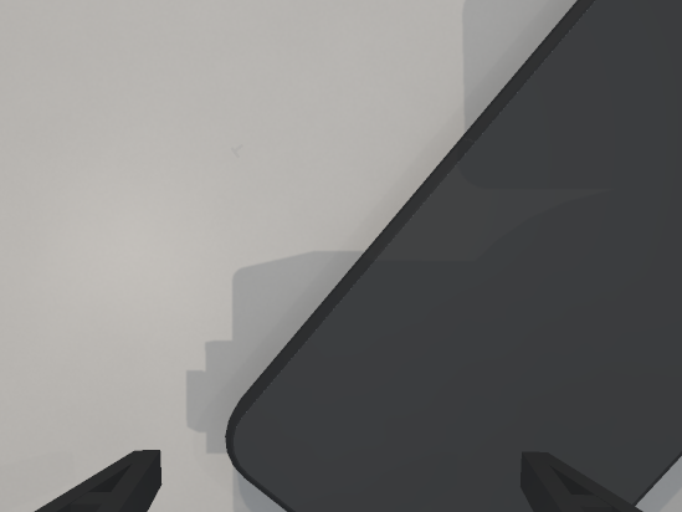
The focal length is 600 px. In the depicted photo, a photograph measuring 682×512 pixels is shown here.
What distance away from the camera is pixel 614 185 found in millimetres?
116

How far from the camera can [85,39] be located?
0.12 meters

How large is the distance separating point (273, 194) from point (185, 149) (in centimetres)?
2.0

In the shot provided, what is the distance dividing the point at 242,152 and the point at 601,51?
7.3 cm

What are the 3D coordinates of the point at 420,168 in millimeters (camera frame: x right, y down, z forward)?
(16, -18, 124)

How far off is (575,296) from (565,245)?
1.0cm

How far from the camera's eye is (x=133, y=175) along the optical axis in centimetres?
12.4

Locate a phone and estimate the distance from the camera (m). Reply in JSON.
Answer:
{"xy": [532, 285], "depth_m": 0.118}

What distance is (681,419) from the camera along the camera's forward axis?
0.399 feet

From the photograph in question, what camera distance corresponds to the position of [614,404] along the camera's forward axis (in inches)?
4.78

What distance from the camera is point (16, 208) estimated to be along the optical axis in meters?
0.12

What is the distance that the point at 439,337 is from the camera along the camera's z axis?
12.0 centimetres

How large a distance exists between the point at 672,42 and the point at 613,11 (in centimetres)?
1.3

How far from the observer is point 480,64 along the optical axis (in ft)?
0.40

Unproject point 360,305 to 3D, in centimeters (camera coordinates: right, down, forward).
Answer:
(0.4, 1.0, 11.9)
